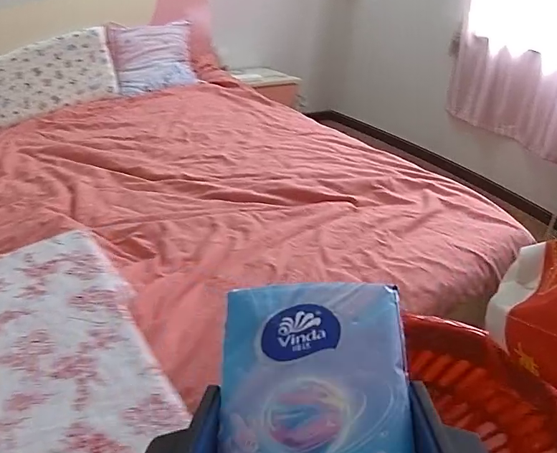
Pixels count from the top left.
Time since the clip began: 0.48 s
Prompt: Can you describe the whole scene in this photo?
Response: A gripper holds a blue Vinda pack in front of a bed with a coral-pink cover and patterned pillows. A red basket sits at the lower right, next to a red and white item, and a white surface with a reddish floral pattern is at the lower left. In the background are a small nightstand, pale walls and a window with a pink curtain.

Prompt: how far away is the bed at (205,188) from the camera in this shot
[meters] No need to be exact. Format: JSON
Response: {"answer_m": 1.2}

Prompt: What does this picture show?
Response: It shows a bedroom with a large pink-covered bed, seen from behind a gripper holding a blue Vinda pack near a red basket.

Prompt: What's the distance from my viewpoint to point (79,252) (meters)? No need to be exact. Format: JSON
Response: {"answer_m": 0.4}

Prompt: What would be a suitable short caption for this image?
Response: A gripper holding a blue Vinda pack in a bedroom.

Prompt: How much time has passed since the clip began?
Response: 0.48 s

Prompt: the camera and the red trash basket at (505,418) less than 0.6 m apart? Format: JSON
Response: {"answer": true}

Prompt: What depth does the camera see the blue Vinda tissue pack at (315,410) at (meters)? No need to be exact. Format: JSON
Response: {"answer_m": 0.1}

